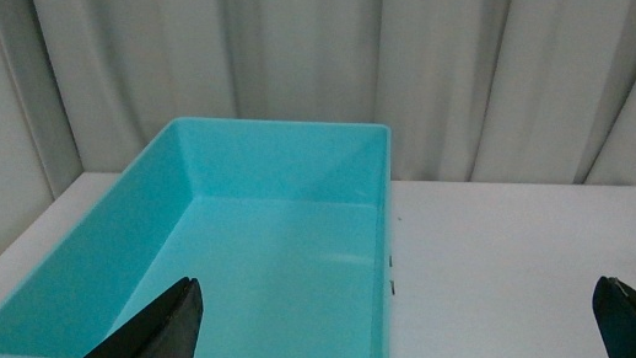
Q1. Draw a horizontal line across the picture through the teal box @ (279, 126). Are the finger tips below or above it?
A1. In the picture, the finger tips are below the teal box @ (279, 126).

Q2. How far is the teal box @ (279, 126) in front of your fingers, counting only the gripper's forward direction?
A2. Looks like 40.4 cm.

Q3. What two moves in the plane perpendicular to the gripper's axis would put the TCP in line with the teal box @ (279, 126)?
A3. It's 7.9 cm left and 14.4 cm down in the gripper's frame.

